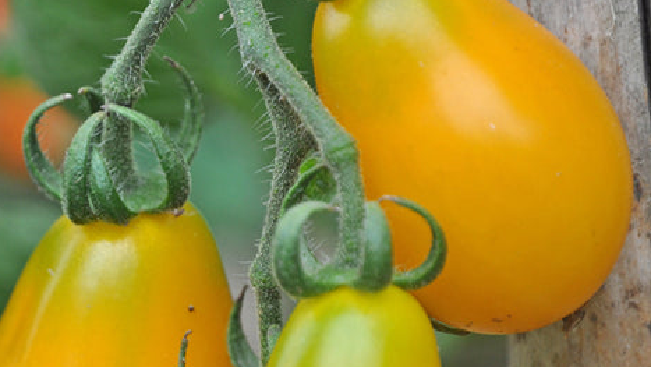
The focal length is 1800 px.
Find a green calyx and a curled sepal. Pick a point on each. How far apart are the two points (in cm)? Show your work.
Green calyx: pixel (101, 176), depth ≈ 21.1 cm
Curled sepal: pixel (165, 159), depth ≈ 21.1 cm
Offset in the image plane ≈ 0.8 cm
Depth offset = 21.1 - 21.1 = 0.0 cm
Straight-line distance = sqrt(offset in the image plane^2 + depth offset^2) = sqrt(0.8^2 + 0.0^2) = 0.8 cm
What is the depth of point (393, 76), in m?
0.20
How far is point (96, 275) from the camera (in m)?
0.21
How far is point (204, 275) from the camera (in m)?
0.22
